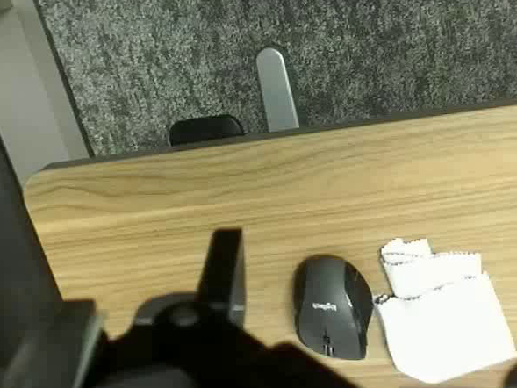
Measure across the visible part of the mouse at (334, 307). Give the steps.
Real span ~ 7.0 cm
Endpoints: (293, 305), (372, 309)
Apparent span = sqrt((372 - 293)**2 + (309 - 305)**2) = 79 px
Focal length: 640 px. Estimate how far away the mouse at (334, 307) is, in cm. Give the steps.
Depth = focal length * real span / apparent span = 640 * 7.0 / 79 = 56.7 cm
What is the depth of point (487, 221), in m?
0.53
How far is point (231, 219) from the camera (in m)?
0.59
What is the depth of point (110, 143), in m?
1.49
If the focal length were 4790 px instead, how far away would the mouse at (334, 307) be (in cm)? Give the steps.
Depth = focal length * real span / apparent span = 4790 * 7.0 / 79 = 424.4 cm
